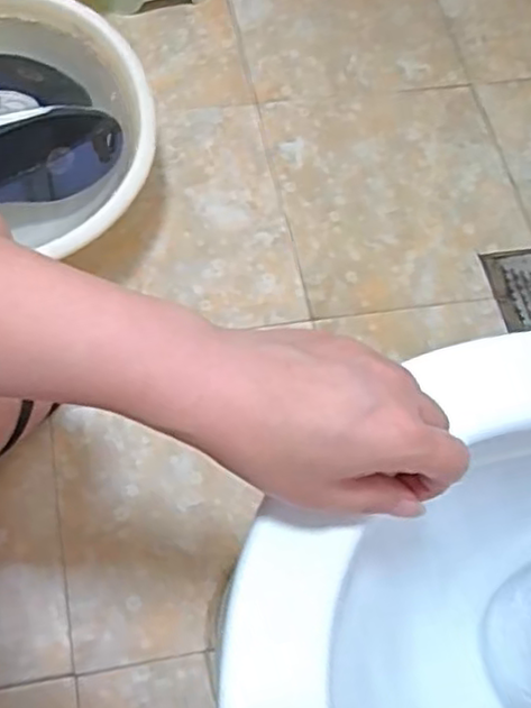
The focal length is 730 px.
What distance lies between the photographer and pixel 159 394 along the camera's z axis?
0.286m

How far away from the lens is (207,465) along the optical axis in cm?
75.1

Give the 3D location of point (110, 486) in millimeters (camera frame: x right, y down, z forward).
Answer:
(-155, 124, 726)

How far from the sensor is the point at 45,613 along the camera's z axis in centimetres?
68.5

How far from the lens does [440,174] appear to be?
89.4cm

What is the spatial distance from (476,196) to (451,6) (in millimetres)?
285

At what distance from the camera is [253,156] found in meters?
0.864

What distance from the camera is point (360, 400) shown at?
31.3 cm

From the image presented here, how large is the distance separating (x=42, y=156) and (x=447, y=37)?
568 mm

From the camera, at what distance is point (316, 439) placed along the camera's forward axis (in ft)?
0.997

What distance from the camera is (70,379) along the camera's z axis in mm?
279

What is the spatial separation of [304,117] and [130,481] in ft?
1.580

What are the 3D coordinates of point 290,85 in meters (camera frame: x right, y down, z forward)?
(0.029, -0.342, 0.902)

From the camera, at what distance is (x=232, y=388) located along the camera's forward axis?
0.965 ft

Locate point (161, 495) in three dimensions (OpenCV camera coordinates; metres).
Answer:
(-0.106, 0.132, 0.734)
